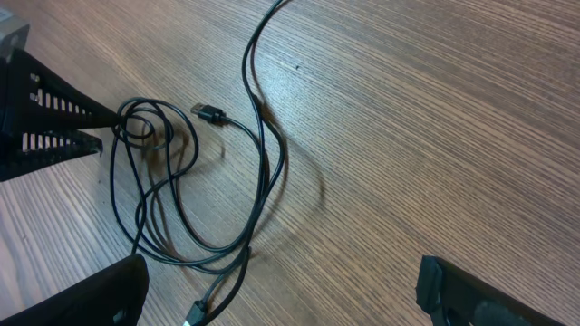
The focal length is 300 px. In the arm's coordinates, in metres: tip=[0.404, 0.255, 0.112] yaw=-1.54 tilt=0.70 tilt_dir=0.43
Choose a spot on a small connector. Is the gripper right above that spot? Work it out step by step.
Small connector: at (208, 112)
Where the gripper would land: (341, 245)
Offset right in the picture ≈ -0.116 m
Offset up in the picture ≈ 0.113 m
Picture right, in the arm's axes = (cos(yaw), sin(yaw)) = (cos(-1.54), sin(-1.54)) = (0.031, -1.000)
Picture up, in the arm's axes = (-sin(yaw), cos(yaw)) = (1.000, 0.031)
Move = offset right × picture right + offset up × picture up = -0.116 × (0.031, -1.000) + 0.113 × (1.000, 0.031) = (0.109, 0.120) m
New position = tip + move = (0.404, 0.255) + (0.109, 0.120) = (0.513, 0.375) m
Distance to move = √(0.109² + 0.120²) = 0.162 m
Lined up (within 0.02 m)? 0.162 ≥ 0.02, so no
